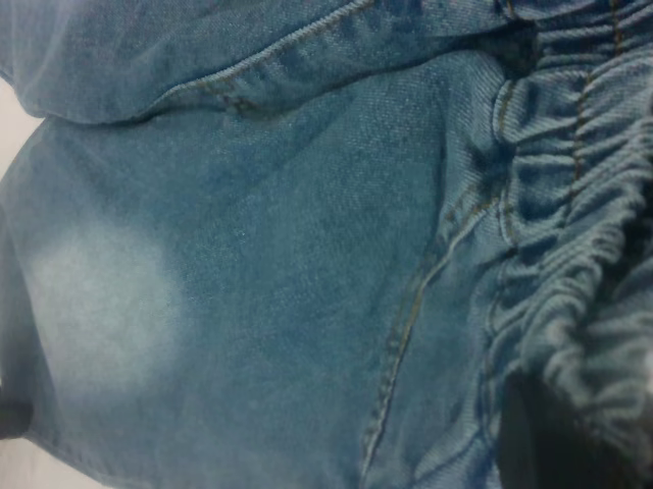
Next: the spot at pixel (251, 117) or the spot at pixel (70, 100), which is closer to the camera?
In the depth comparison of the spot at pixel (251, 117) and the spot at pixel (70, 100), the closer one is the spot at pixel (251, 117).
